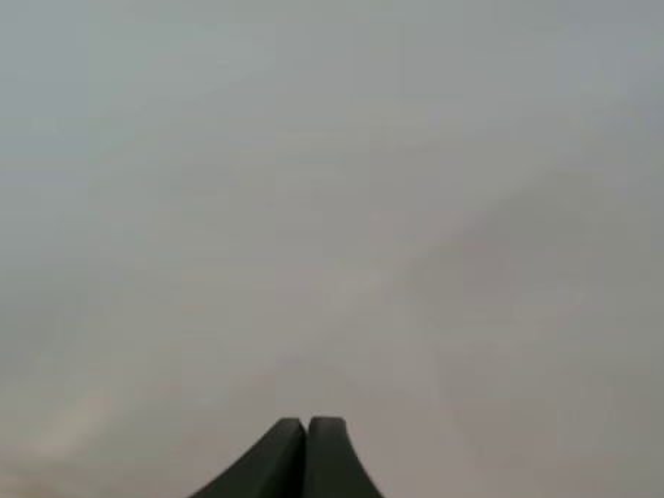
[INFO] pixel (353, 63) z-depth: 9 in
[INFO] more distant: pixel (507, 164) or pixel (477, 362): pixel (477, 362)
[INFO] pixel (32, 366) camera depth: 17 in
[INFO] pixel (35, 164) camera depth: 13 in
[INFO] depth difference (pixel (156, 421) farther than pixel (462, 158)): 7 in
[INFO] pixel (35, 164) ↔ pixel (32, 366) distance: 8 in
